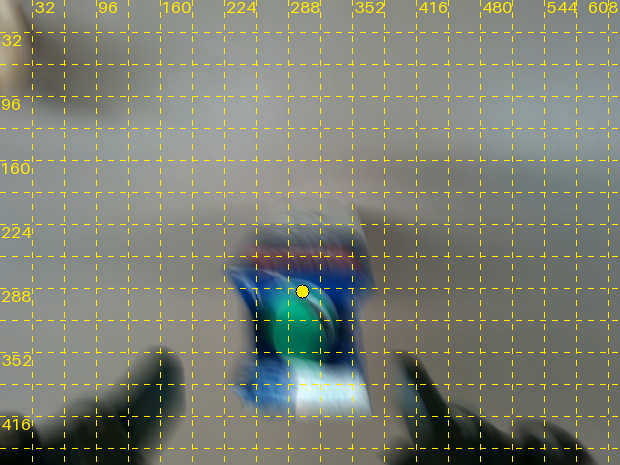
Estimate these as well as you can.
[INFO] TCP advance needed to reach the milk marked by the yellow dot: 1 inch
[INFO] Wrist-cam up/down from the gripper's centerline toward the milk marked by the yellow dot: Up
